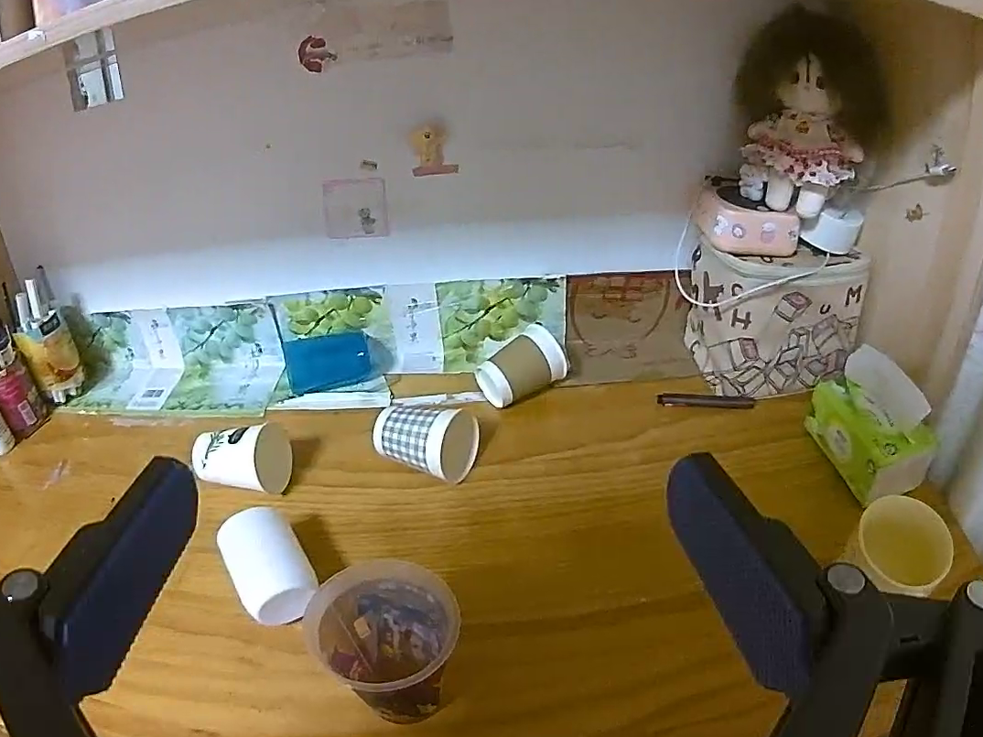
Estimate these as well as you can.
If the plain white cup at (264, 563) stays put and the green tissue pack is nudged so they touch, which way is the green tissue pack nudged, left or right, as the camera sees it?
Left
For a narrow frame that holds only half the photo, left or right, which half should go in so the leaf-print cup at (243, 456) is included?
Left
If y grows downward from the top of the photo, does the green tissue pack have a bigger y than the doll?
Yes
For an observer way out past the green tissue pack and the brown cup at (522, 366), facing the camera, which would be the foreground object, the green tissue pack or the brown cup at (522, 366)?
The brown cup
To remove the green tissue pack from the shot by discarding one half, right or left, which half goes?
Right
